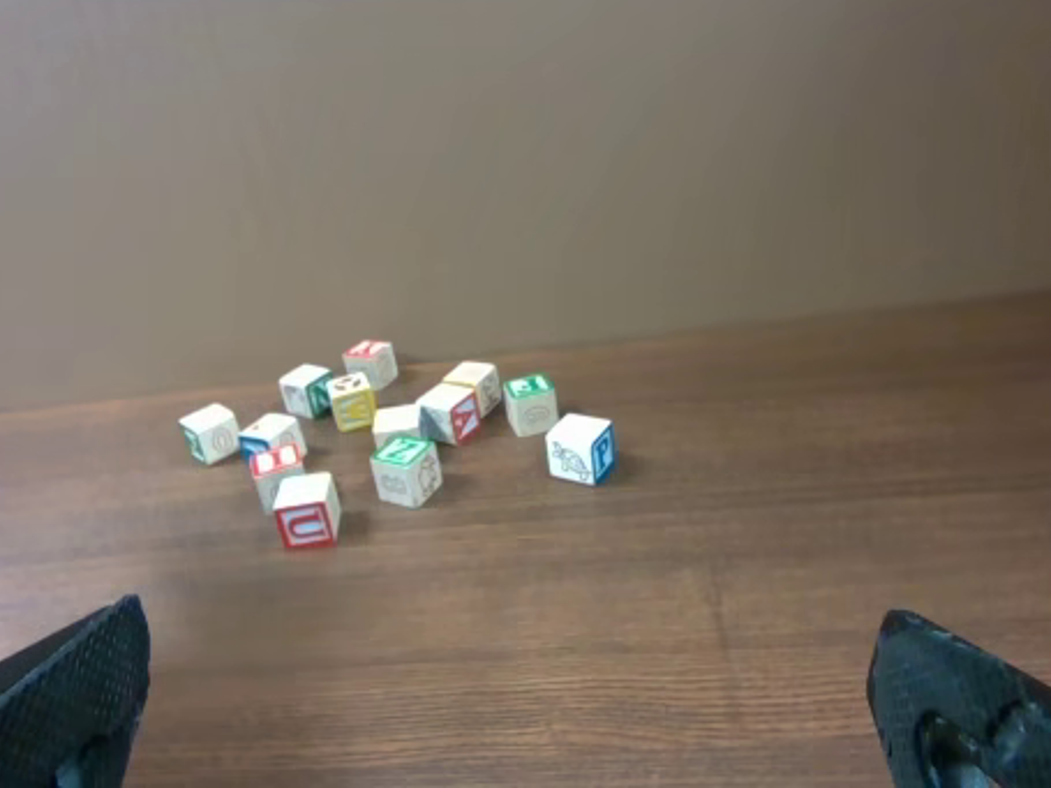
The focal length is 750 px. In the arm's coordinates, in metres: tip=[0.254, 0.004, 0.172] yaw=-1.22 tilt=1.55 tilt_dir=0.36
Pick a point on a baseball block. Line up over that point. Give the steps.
Baseball block: at (310, 511)
Spot straight below the gripper: below the picture
Gap right in the picture ≈ -0.138 m
Gap up in the picture ≈ 0.275 m
Picture right, in the arm's axes = (cos(yaw), sin(yaw)) = (cos(-1.22), sin(-1.22)) = (0.344, -0.939)
Picture up, in the arm's axes = (-sin(yaw), cos(yaw)) = (0.939, 0.344)
Move = gap right × picture right + gap up × picture up = -0.138 × (0.344, -0.939) + 0.275 × (0.939, 0.344) = (0.211, 0.224) m
Target = tip + move = (0.254, 0.004) + (0.211, 0.224) = (0.465, 0.228) m
Distance to move = √(0.211² + 0.224²) = 0.308 m
Lined up to begin with (within 0.02 m)? 0.308 ≥ 0.02, so no
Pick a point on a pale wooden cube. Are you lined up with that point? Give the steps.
Pale wooden cube: at (407, 463)
Spot straight below the gripper: below the picture
Gap right in the picture ≈ -0.085 m
Gap up in the picture ≈ 0.307 m
Picture right, in the arm's axes = (cos(yaw), sin(yaw)) = (cos(-1.22), sin(-1.22)) = (0.344, -0.939)
Picture up, in the arm's axes = (-sin(yaw), cos(yaw)) = (0.939, 0.344)
Move = gap right × picture right + gap up × picture up = -0.085 × (0.344, -0.939) + 0.307 × (0.939, 0.344) = (0.259, 0.185) m
Target = tip + move = (0.254, 0.004) + (0.259, 0.185) = (0.513, 0.189) m
Distance to move = √(0.259² + 0.185²) = 0.318 m
Lined up (within 0.02 m)? 0.318 ≥ 0.02, so no
